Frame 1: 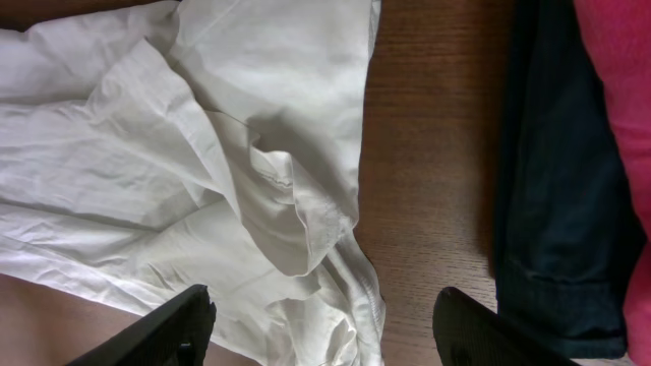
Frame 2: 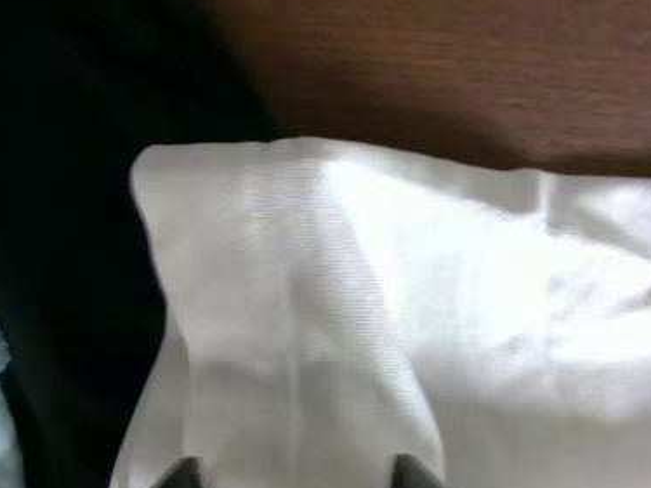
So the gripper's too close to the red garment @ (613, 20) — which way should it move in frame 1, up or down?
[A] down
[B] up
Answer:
A
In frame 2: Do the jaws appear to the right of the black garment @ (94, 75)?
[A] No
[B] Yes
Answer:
B
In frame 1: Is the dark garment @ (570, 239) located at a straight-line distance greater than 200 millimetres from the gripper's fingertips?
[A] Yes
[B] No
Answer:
B
